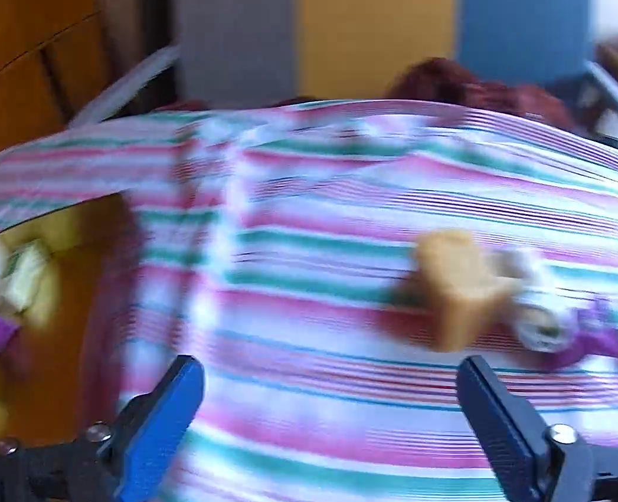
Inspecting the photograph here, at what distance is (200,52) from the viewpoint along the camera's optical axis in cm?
88.6

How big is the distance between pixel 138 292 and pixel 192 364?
0.208 m

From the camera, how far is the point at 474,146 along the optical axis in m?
0.354

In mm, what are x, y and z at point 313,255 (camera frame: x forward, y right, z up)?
(301, 3, -3)

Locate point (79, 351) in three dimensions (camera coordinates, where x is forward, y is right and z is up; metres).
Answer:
(0.260, -0.199, -0.086)

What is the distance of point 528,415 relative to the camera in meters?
0.073

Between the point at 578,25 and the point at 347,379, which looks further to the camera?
the point at 578,25

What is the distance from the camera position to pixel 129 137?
47.8 centimetres

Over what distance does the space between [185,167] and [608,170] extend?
1.758 feet

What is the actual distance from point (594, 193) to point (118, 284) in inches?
19.58

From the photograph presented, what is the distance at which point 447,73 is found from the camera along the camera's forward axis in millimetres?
547

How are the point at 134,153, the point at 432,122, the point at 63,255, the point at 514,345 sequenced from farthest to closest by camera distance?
the point at 134,153, the point at 432,122, the point at 63,255, the point at 514,345

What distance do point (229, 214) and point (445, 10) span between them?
734 millimetres

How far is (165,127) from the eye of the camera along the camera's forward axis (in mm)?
476

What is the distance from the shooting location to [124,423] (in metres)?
0.077

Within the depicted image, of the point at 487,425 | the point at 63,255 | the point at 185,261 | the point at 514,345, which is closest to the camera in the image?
the point at 487,425

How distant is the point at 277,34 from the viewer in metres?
0.808

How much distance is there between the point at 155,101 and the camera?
3.182ft

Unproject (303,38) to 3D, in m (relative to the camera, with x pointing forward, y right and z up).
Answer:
(0.798, -0.021, 0.534)

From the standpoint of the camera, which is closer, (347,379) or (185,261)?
(347,379)

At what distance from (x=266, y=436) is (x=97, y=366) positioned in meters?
0.121

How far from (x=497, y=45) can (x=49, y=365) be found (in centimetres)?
99.8
